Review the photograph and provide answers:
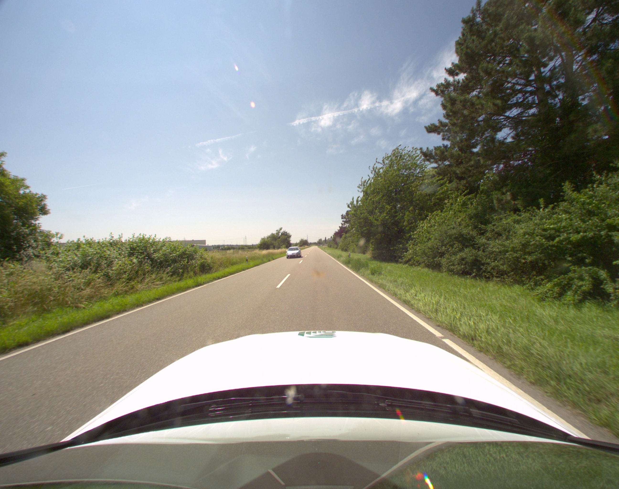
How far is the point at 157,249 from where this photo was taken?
12479mm

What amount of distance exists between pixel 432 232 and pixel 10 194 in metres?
19.7

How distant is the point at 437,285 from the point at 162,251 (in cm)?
1305

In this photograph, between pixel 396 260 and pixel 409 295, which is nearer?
pixel 409 295

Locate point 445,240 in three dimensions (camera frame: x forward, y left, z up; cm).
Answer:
(1184, -676, 14)

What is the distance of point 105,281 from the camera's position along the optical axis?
8739 mm

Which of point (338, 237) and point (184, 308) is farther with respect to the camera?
point (338, 237)

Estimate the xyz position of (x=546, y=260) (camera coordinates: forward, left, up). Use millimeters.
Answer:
(6639, -6659, -489)

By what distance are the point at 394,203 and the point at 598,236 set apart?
54.4 ft

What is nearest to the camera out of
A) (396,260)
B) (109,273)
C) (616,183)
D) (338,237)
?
(616,183)

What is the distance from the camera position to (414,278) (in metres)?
10.0

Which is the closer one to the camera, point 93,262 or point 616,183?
point 616,183

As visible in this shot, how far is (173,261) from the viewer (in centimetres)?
1269

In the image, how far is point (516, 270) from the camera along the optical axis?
7878 mm

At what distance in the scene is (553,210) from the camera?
7.22m

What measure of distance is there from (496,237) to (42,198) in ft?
69.9

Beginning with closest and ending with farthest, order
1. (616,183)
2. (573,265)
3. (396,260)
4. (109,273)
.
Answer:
(573,265) → (616,183) → (109,273) → (396,260)

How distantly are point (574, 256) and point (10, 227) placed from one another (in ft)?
63.4

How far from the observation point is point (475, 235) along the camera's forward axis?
1148cm

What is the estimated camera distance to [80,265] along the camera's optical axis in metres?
8.73

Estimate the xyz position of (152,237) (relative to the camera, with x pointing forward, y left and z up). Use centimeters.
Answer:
(1301, 906, 33)

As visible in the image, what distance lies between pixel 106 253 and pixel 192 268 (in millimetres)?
4335

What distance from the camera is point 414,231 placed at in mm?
17695
